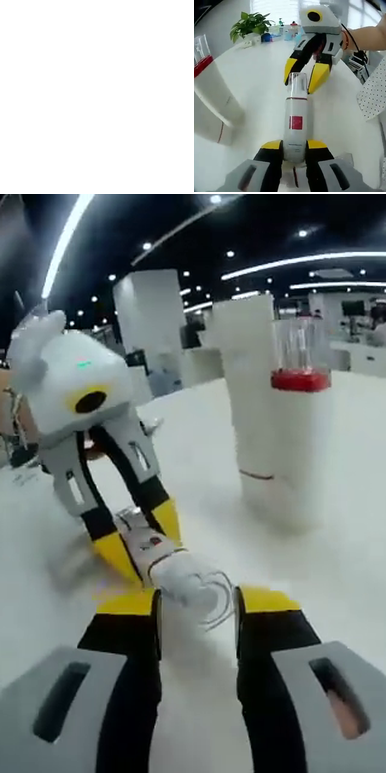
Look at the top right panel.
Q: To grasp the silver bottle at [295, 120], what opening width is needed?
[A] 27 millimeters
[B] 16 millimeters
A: [A] 27 millimeters
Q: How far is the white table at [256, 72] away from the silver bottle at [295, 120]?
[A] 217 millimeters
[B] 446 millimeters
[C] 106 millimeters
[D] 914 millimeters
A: [A] 217 millimeters
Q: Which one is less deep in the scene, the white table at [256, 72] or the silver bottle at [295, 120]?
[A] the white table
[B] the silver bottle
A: [B] the silver bottle
